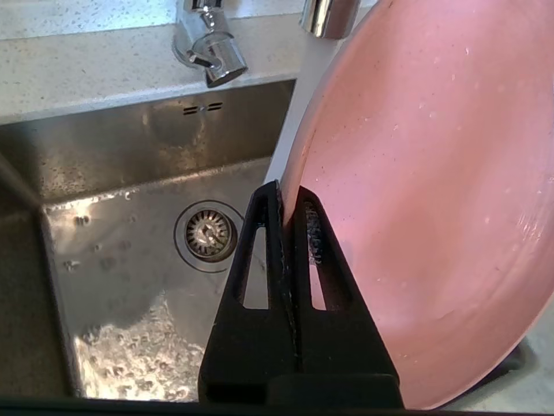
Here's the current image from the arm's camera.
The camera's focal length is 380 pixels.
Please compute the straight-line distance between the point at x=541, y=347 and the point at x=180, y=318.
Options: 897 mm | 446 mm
446 mm
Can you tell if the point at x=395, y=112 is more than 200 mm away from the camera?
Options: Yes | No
No
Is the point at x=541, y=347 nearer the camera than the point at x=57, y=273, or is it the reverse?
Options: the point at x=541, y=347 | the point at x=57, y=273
the point at x=541, y=347
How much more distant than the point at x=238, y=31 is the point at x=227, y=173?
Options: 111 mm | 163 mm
163 mm
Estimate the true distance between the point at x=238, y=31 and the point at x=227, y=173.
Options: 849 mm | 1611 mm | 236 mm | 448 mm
236 mm
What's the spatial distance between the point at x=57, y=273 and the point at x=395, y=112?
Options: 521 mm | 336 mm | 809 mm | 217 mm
521 mm
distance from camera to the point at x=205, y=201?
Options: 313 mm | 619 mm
619 mm
